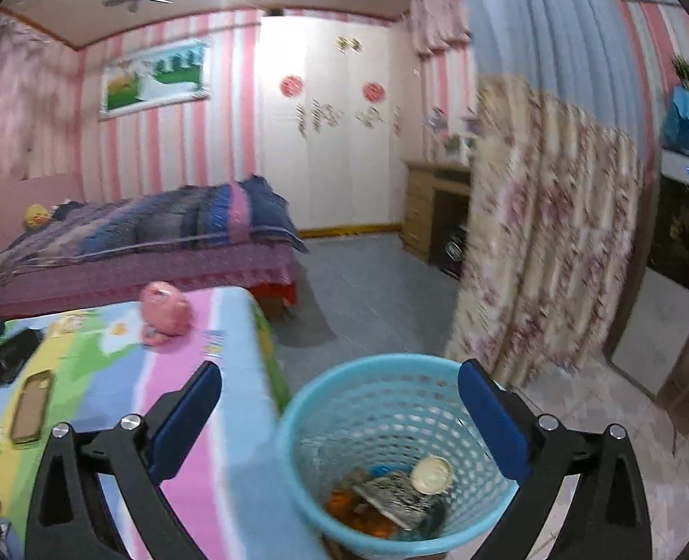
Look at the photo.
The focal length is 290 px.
3D dist the point at (545, 421) to the point at (335, 330): 127.9 centimetres
distance from camera to the point at (162, 220): 106.0 centimetres
distance camera to the point at (453, 209): 191.3 centimetres
